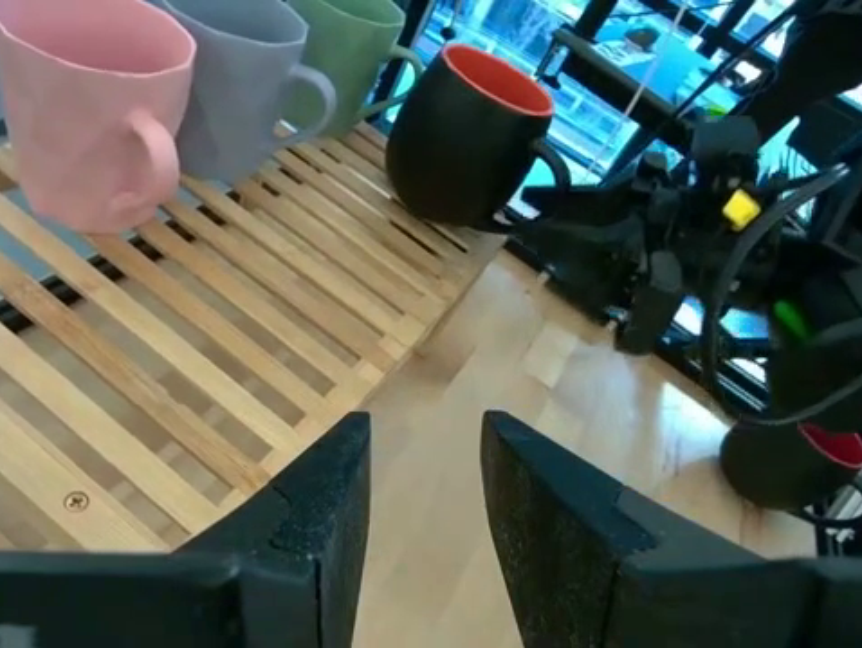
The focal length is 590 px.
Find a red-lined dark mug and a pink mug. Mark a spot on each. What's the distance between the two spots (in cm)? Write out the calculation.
Red-lined dark mug: pixel (466, 141), depth ≈ 38.1 cm
Pink mug: pixel (85, 177), depth ≈ 28.0 cm
Offset across the image ≈ 20.6 cm
Depth offset = 38.1 - 28.0 = 10.1 cm
Total distance = √(offset across the image² + depth offset²) = √(20.6² + 10.1²) = 22.9 cm
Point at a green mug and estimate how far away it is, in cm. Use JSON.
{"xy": [354, 26], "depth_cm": 40.1}
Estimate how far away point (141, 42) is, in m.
0.289
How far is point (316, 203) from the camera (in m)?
0.411
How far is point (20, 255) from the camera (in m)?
0.302
